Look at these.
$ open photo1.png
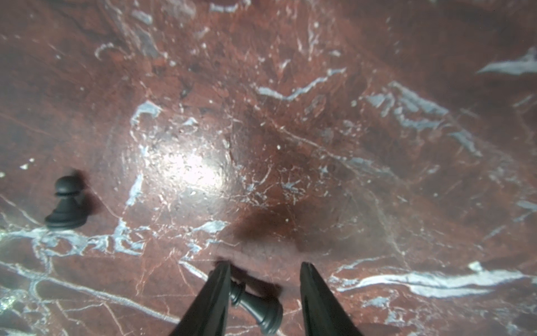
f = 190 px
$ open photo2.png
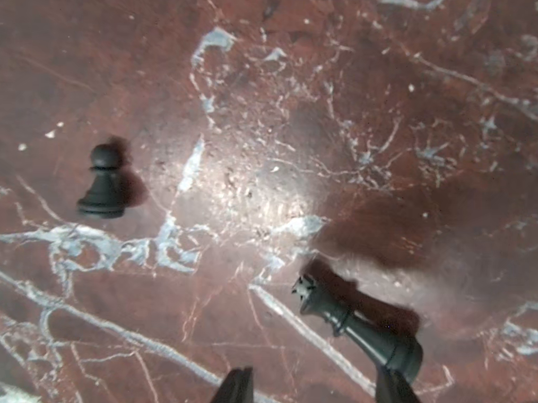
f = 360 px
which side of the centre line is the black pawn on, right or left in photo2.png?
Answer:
Left.
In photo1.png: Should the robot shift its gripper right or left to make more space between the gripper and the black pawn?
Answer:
Right.
